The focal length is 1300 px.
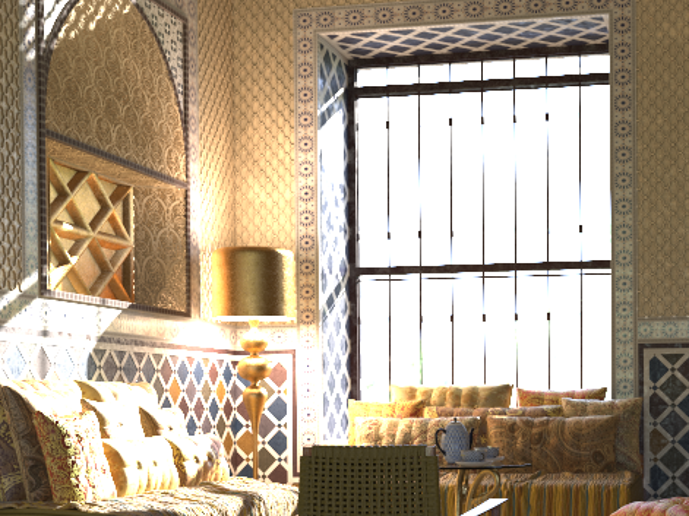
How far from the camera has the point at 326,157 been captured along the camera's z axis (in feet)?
42.7

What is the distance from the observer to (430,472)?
219 inches

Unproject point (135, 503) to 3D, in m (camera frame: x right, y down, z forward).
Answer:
(-1.35, 1.59, 8.44)

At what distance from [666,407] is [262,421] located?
3.90 m

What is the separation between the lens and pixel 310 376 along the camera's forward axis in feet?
41.2

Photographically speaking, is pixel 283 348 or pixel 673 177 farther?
pixel 283 348

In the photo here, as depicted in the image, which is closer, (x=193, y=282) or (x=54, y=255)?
(x=54, y=255)

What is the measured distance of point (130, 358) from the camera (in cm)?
1076

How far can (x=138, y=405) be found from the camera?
1018 cm

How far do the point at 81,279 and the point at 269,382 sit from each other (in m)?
2.68

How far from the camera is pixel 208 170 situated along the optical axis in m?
12.4

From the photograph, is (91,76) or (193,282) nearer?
(91,76)

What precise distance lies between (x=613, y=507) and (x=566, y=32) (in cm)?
485

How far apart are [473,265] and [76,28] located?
471 centimetres

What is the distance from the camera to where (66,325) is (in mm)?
9835

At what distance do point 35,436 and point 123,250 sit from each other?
3120 millimetres

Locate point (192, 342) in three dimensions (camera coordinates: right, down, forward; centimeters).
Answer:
(-136, 77, 1187)

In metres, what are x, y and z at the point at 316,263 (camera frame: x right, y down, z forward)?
(-0.26, 0.06, 12.66)

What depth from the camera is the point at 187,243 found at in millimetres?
11873

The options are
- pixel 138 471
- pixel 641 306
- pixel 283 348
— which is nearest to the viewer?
pixel 138 471

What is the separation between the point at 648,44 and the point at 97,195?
16.6ft

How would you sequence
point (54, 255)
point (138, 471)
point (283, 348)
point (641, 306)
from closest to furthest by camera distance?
point (138, 471)
point (54, 255)
point (641, 306)
point (283, 348)

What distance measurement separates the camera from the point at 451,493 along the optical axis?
35.0 ft
